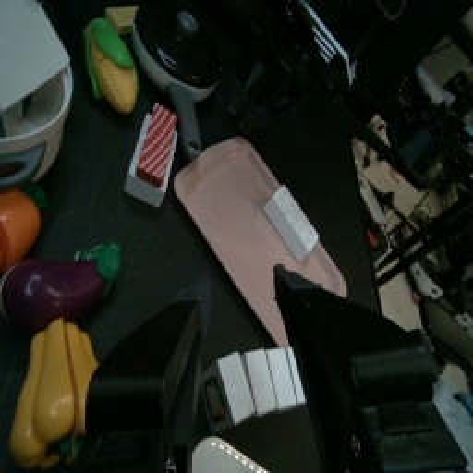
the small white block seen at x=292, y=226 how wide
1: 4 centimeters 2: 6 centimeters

1

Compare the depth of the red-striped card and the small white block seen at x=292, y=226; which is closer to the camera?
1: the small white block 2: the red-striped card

2

